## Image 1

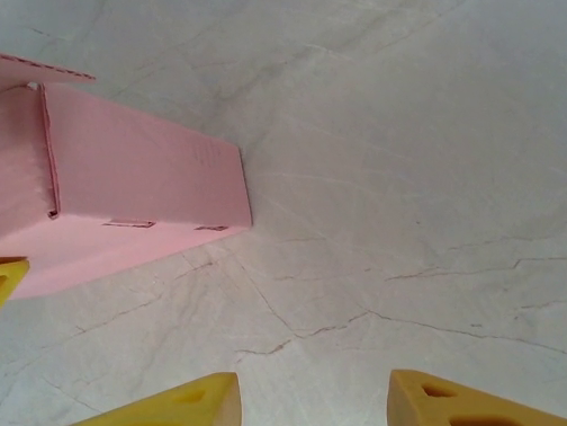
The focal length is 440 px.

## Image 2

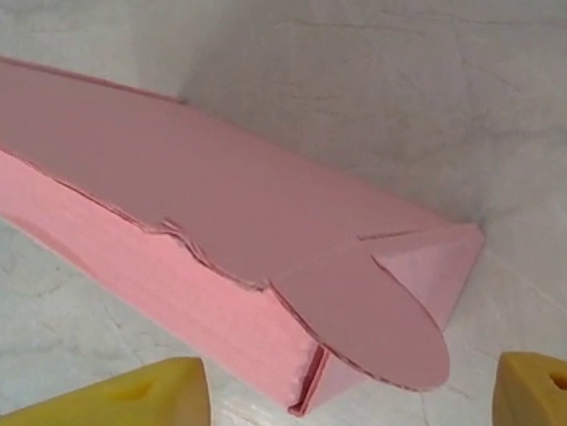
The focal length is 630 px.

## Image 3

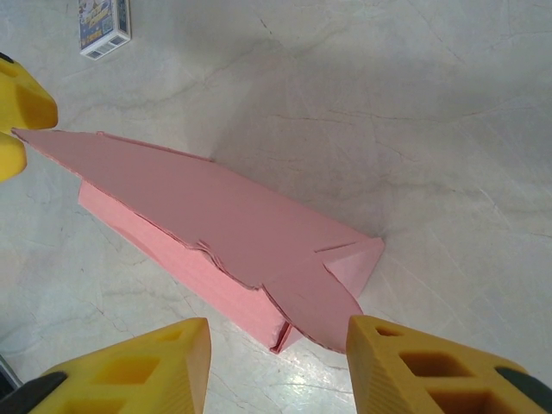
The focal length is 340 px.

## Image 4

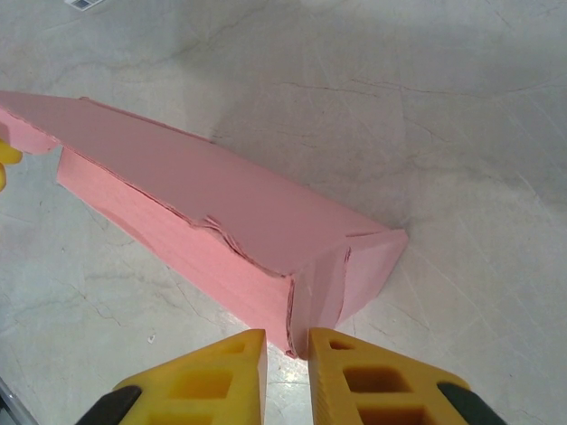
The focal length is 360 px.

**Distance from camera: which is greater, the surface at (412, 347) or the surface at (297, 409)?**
That would be the surface at (297, 409).

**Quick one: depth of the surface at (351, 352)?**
Approximately 7.5 cm.

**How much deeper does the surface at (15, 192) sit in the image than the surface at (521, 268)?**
Depth difference is 20.8 cm.

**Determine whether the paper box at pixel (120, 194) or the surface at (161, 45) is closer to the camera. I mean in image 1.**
The paper box at pixel (120, 194) is closer to the camera.

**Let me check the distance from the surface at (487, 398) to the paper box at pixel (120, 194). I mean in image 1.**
About 11.7 cm apart.

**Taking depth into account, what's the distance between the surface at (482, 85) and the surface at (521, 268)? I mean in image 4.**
That's roughly 9.3 cm.

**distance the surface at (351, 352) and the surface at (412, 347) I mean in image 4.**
13.7 cm

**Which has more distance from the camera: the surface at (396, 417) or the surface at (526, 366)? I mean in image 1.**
Farther: the surface at (526, 366)

